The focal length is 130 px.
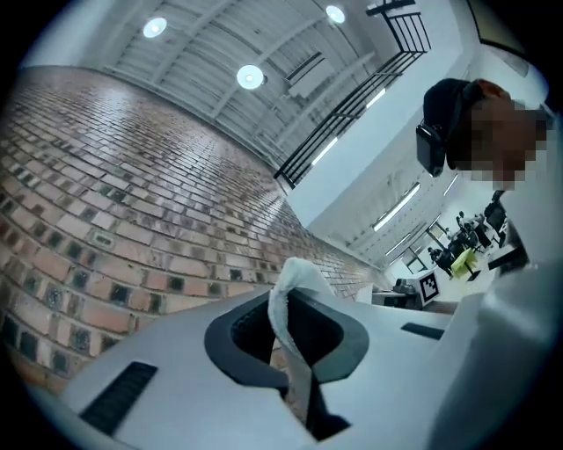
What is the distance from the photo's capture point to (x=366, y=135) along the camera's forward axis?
1204 mm

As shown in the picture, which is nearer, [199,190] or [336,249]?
[199,190]

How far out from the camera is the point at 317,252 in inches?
46.19

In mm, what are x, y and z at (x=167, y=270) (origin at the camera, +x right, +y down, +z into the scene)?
(-310, 130, 292)

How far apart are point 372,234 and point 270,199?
3.225 meters

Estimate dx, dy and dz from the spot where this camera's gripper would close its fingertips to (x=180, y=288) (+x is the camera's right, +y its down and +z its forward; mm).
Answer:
(-273, 122, 177)

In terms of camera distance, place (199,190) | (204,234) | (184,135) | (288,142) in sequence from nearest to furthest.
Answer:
(204,234) → (199,190) → (184,135) → (288,142)

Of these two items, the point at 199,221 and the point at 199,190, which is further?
the point at 199,190

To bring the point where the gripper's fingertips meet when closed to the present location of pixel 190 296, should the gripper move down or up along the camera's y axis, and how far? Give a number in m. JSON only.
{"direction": "down", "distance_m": 0.144}

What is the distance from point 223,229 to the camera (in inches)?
22.55

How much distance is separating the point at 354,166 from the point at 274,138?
3452mm

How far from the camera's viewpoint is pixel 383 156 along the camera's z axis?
108.7 centimetres

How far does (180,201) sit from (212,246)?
25.2 centimetres

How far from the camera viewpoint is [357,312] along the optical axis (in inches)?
2.41

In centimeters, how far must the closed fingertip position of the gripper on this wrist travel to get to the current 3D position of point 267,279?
47.5

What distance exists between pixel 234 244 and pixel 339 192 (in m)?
1.165

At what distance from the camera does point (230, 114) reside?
2.999 m

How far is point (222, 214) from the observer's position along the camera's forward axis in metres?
0.640

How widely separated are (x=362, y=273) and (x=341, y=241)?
0.964 meters

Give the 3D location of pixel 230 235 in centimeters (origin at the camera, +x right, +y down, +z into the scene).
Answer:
(-22.0, 5.7, 57.9)

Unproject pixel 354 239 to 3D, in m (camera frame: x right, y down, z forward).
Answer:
(1.901, 0.405, 3.079)

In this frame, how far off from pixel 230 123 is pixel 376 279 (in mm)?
5639

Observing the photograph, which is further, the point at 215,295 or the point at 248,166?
the point at 248,166

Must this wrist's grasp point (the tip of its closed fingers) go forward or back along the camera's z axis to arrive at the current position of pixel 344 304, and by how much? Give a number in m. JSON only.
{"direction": "back", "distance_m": 0.038}

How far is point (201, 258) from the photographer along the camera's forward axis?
39.6 centimetres

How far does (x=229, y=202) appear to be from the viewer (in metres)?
0.763

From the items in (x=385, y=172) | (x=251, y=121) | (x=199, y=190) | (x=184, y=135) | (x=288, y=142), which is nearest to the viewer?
(x=199, y=190)
